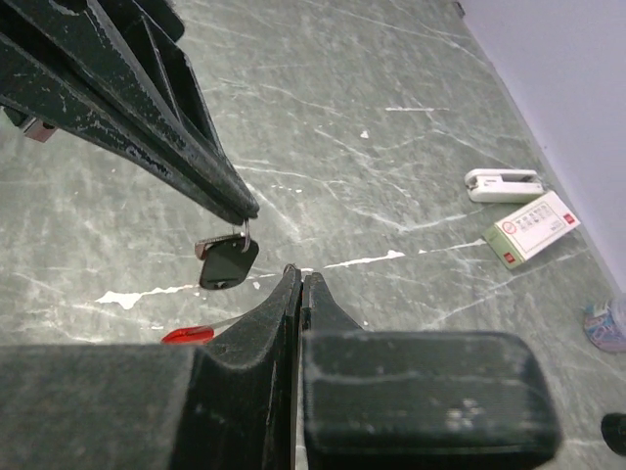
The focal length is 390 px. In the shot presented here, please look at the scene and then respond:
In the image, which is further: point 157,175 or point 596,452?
point 596,452

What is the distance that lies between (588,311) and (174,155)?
51.7 cm

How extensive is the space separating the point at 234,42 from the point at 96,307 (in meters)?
0.410

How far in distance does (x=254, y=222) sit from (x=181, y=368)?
0.408 meters

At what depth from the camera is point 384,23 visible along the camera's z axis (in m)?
0.655

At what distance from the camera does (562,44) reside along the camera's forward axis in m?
0.553

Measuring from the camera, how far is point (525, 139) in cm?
59.3

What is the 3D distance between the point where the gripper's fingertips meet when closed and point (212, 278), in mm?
39

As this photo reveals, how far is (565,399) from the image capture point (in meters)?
0.415

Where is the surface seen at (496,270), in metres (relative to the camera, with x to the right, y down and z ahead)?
(0.217, 0.047, 0.472)

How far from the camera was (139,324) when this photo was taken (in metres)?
0.362

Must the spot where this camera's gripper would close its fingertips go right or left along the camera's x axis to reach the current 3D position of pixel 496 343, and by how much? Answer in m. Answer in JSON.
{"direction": "right", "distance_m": 0.019}

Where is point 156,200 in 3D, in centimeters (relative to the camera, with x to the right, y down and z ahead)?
(-18.1, -3.5, 42.3)

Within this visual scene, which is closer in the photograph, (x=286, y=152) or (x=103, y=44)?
(x=103, y=44)

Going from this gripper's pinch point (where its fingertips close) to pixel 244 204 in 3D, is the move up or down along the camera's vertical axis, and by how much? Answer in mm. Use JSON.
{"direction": "up", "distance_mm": 27}

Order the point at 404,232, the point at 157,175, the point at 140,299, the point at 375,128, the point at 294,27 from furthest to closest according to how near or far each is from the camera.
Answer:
1. the point at 294,27
2. the point at 375,128
3. the point at 404,232
4. the point at 140,299
5. the point at 157,175

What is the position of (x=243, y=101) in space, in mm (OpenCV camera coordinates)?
(-103, -175, 512)

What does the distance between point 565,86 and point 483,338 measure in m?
0.667

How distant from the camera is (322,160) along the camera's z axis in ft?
1.623

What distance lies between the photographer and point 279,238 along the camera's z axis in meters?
0.432

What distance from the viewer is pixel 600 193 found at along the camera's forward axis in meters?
0.531

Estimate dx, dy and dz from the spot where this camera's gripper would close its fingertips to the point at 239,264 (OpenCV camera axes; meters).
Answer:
(-0.029, -0.004, 0.005)

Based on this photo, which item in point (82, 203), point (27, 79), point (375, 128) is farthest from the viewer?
point (375, 128)

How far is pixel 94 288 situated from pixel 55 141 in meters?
0.187

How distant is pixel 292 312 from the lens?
10.0cm

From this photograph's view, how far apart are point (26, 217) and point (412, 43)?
0.604 metres
